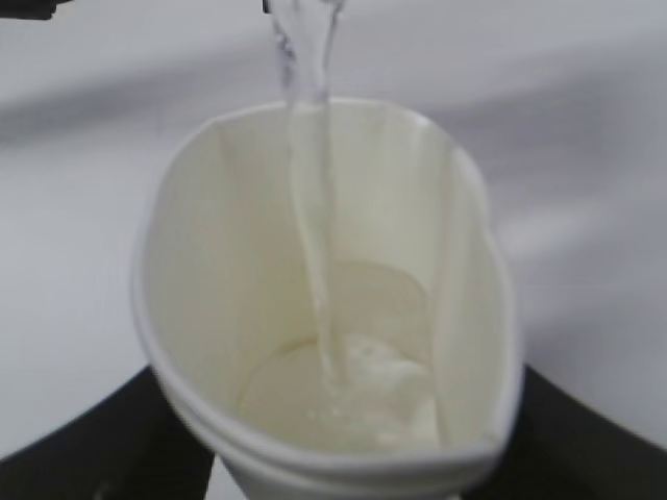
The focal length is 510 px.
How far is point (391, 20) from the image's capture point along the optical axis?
45.7cm

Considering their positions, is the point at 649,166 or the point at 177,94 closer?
the point at 649,166

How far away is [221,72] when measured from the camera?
43.2 centimetres

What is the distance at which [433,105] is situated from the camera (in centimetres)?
36.0

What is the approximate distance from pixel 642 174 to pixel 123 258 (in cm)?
29.7

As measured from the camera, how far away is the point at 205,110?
0.393 meters

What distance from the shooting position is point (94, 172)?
35.6 cm

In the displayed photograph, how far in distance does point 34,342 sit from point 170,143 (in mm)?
164

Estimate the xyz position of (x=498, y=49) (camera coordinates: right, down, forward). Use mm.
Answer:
(127, -141, 400)

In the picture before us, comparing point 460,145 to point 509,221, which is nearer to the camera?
point 509,221

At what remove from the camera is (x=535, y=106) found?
1.130 ft

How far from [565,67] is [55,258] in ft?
1.188

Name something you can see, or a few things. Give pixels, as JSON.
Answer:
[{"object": "water", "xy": [313, 207]}]

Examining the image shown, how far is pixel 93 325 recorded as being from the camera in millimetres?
264

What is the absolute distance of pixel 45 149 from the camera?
38.3 cm

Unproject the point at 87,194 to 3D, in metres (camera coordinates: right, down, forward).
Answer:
(-0.164, -0.024, 0.339)

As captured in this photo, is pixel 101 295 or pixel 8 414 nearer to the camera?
pixel 8 414

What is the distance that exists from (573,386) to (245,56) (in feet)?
1.192
